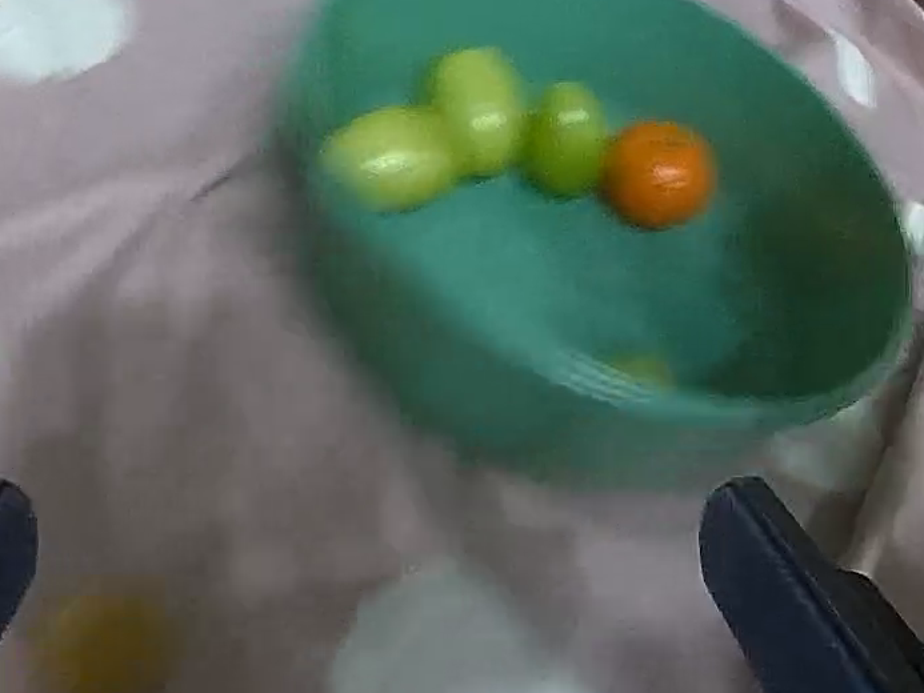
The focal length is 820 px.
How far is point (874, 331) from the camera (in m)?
0.210
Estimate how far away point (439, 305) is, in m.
0.171
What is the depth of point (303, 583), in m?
0.188
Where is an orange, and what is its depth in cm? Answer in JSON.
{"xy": [660, 175], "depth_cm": 29.5}
